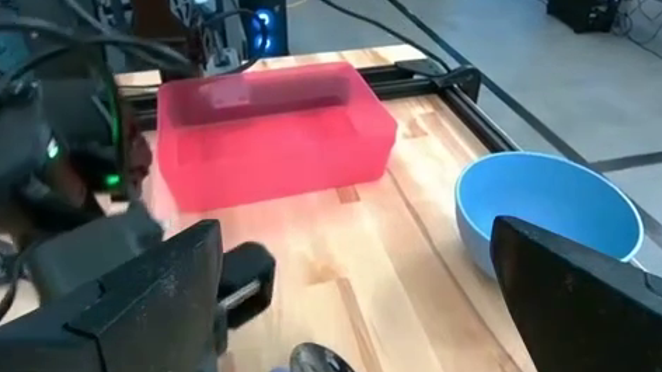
Operator: Now find how far point (512, 194) is from the pink bin at (271, 134). Measure in centimeters. Leave out the unit.
Robot: 30
Operator: Which of these is closer to the viewer: point (512, 194) or point (268, 129)?
Robot: point (512, 194)
Operator: Estimate the distance from the camera to point (593, 96). Measure in centimeters. Leave out the unit.
Robot: 244
